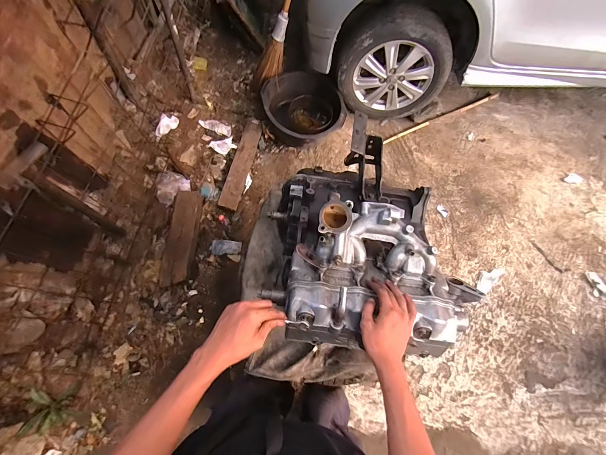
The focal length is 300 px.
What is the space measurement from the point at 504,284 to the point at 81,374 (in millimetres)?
1814

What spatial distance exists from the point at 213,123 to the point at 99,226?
2.531 feet

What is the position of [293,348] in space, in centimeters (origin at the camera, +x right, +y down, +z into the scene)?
(-2.2, 29.7, 72.4)

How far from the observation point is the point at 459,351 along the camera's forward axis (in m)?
1.29

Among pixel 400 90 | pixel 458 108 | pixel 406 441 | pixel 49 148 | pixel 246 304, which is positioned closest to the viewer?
pixel 406 441

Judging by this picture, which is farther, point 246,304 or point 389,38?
point 389,38

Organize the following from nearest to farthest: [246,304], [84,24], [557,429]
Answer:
[246,304] < [84,24] < [557,429]

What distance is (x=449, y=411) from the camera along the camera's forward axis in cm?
119.4

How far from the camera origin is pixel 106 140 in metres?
1.12

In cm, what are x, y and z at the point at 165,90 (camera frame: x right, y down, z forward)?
(-70.6, -70.4, 151.8)

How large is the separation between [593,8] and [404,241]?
55.41 inches

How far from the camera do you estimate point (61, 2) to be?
32.37 inches

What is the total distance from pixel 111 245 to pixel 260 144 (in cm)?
85.9

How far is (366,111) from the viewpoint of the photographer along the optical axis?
65.16 inches

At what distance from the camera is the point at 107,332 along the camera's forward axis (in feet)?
3.90

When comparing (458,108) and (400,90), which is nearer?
(400,90)

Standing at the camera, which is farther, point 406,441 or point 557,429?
point 557,429

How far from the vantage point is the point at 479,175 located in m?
1.62

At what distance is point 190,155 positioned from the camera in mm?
1502

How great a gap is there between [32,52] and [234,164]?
0.84m

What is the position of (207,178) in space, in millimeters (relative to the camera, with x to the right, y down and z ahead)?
(-479, -249, 1483)

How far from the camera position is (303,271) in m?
0.57

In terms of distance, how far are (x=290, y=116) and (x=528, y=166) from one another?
52.40 inches
